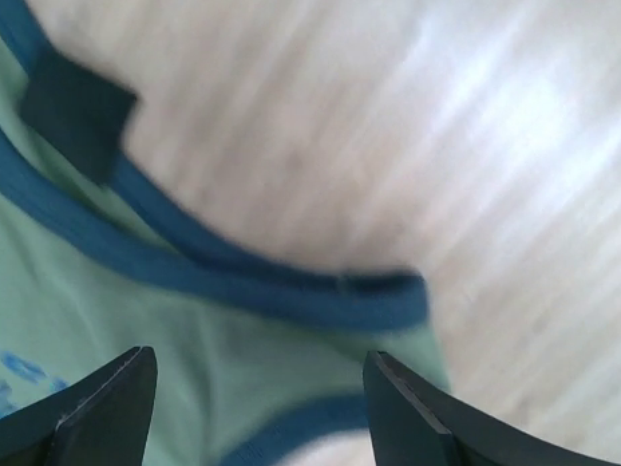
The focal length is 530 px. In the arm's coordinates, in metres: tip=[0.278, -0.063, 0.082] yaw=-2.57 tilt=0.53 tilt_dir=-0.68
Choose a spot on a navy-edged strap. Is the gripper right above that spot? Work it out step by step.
Navy-edged strap: pixel (3, 3)
Spot straight below the gripper: (285, 290)
Error right in the picture ~ -0.100 m
Error up in the picture ~ 0.099 m
Picture right, in the arm's axes = (cos(yaw), sin(yaw)) = (cos(-2.57), sin(-2.57)) = (-0.841, -0.541)
Picture up, in the arm's axes = (-sin(yaw), cos(yaw)) = (0.541, -0.841)
Move = error right * picture right + error up * picture up = -0.100 * (-0.841, -0.541) + 0.099 * (0.541, -0.841) = (0.138, -0.029) m
Goal = tip + move = (0.278, -0.063) + (0.138, -0.029) = (0.416, -0.092) m
Distance to move = sqrt(0.138**2 + (-0.029)**2) = 0.141 m
Lined up (within 0.02 m)? 0.141 >= 0.02, so no
